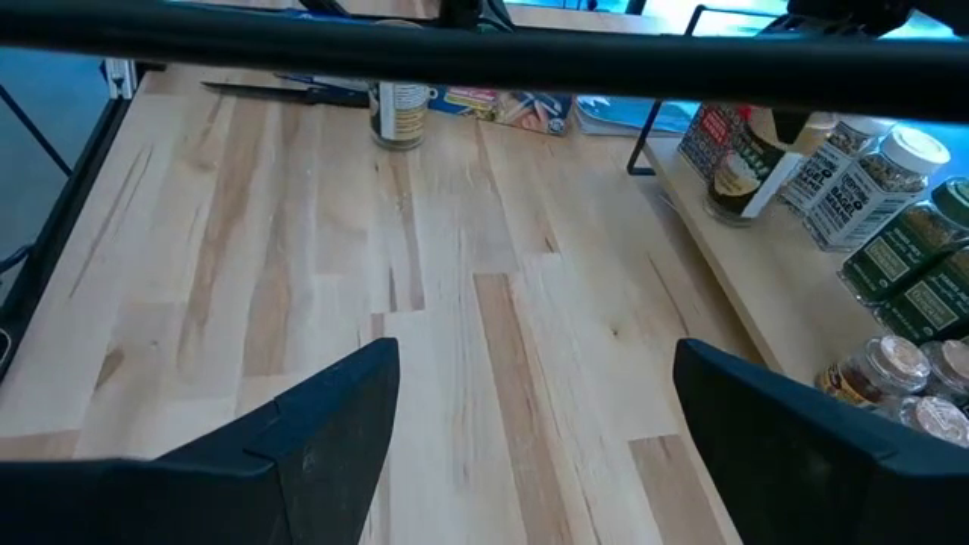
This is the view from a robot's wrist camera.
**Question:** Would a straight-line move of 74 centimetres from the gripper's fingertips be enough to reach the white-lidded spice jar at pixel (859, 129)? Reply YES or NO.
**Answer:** YES

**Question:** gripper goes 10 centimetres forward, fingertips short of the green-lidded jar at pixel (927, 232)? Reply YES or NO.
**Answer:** YES

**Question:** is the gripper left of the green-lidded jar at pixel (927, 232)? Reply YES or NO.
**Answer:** YES

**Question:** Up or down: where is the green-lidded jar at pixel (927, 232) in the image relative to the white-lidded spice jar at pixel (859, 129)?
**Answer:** down

